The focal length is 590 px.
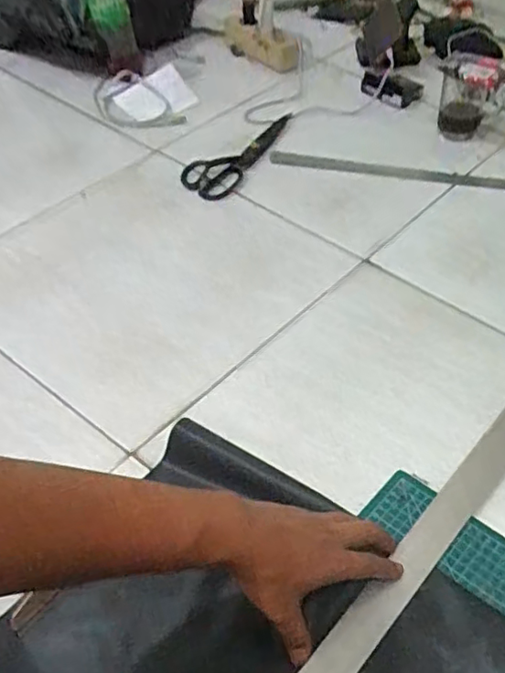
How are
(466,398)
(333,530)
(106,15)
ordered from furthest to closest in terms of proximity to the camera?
(106,15), (466,398), (333,530)

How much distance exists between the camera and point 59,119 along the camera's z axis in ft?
3.440

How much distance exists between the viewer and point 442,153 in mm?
976

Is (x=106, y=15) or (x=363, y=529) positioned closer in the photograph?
(x=363, y=529)

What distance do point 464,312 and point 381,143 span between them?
1.343 feet

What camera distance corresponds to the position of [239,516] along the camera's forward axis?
406 mm

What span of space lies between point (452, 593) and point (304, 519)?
6.24 inches

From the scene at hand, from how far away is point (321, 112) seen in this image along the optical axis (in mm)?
1028

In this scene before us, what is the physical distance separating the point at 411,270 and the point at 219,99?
48.7cm

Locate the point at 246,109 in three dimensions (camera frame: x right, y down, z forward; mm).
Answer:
(0, -356, 1062)

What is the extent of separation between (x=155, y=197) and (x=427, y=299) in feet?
1.340

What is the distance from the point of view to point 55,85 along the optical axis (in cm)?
109.2

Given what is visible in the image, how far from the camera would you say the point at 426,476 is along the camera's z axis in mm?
552

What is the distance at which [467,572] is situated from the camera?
47.9 centimetres

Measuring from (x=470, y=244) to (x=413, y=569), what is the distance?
493 millimetres

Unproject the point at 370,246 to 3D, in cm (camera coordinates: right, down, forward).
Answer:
(16.9, -12.0, 84.8)

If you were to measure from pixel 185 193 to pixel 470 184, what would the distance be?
0.416 meters

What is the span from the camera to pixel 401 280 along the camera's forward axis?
0.772 metres

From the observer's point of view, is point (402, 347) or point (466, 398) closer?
point (466, 398)

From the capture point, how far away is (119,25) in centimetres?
107.8

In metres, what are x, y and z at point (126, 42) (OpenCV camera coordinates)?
(-0.196, -0.467, 1.125)

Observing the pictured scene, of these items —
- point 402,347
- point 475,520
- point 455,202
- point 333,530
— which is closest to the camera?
point 333,530
